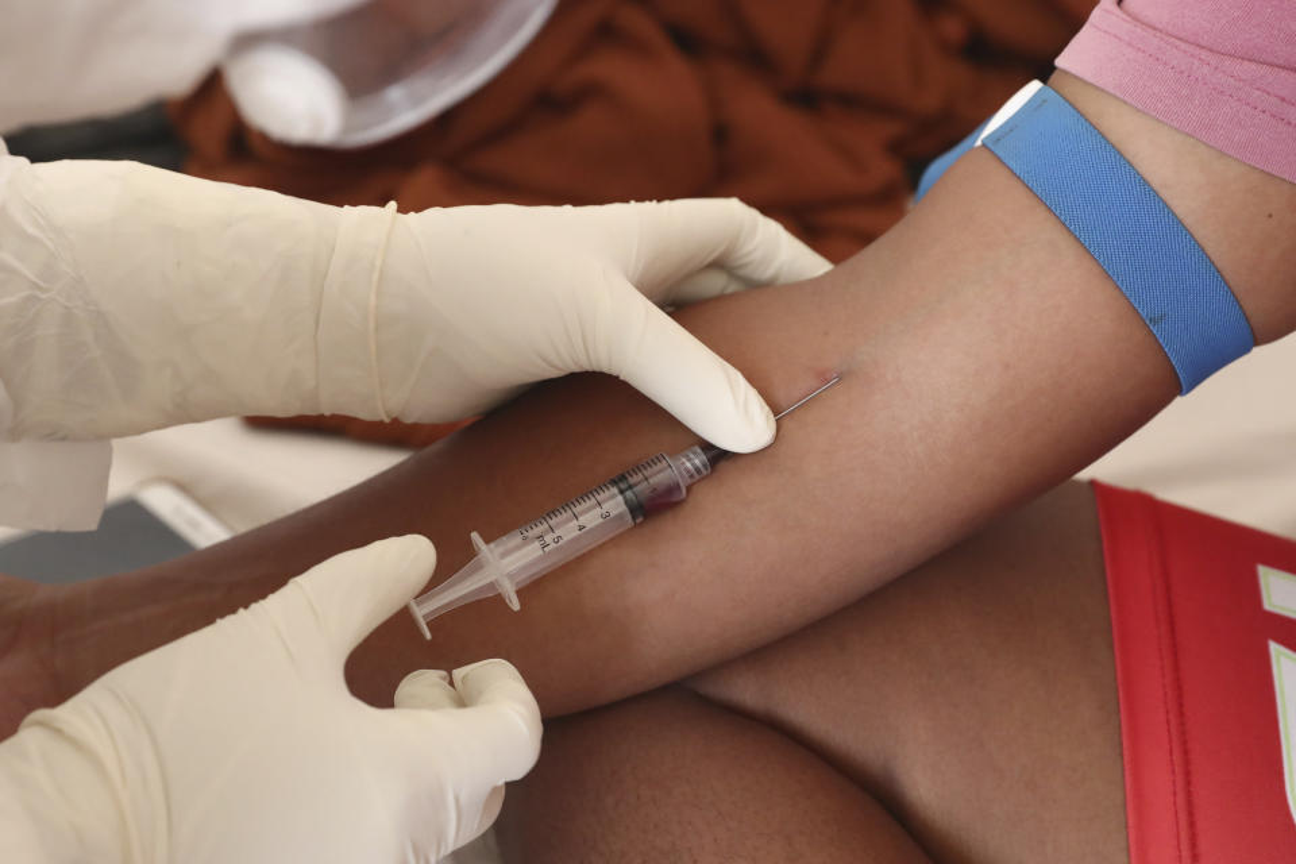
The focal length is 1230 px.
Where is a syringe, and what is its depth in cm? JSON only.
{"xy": [575, 529], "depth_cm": 34.7}
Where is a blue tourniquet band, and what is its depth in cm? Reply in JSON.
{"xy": [1125, 232], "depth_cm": 33.2}
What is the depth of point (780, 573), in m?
0.349
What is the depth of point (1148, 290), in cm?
33.1
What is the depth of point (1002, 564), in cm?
39.2
